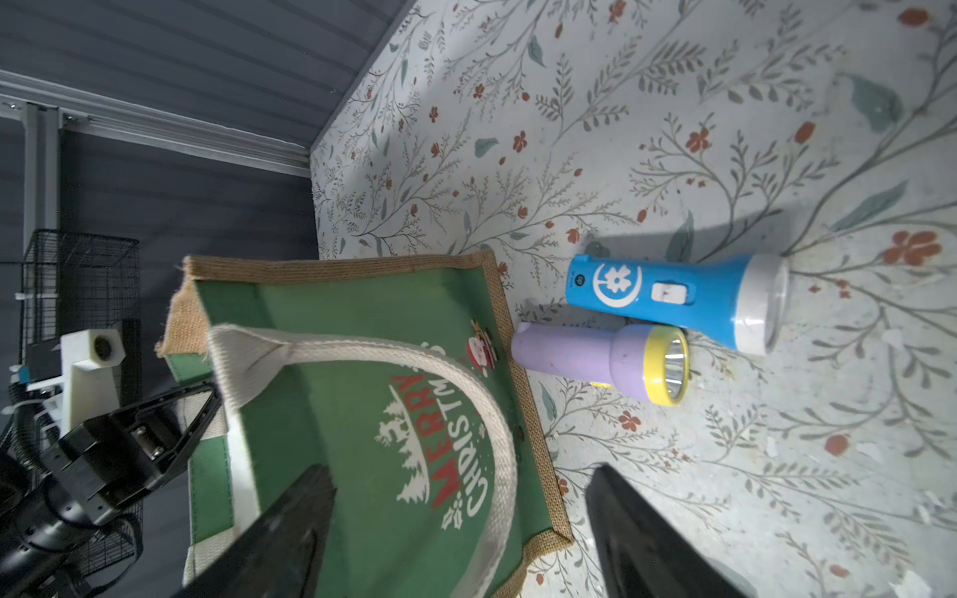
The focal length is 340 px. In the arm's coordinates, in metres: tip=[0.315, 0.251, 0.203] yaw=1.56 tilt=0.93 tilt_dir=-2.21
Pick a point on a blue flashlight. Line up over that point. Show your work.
Blue flashlight: pixel (668, 298)
Going straight down, the gripper lands at: (652, 394)
Offset right in the image ~ 0.008 m
Offset up in the image ~ 0.051 m
Image right, in the arm's axes = (cos(yaw), sin(yaw)) = (cos(1.56), sin(1.56)) = (0.011, 1.000)
Image up, in the arm's axes = (-sin(yaw), cos(yaw)) = (-1.000, 0.011)
Move = offset right * image right + offset up * image up = 0.008 * (0.011, 1.000) + 0.051 * (-1.000, 0.011) = (-0.051, 0.009) m
Goal = tip + move = (0.315, 0.251) + (-0.051, 0.009) = (0.264, 0.260) m
Distance to move = sqrt((-0.051)**2 + 0.009**2) = 0.052 m
Already lined up (within 0.02 m)? 0.052 >= 0.02, so no
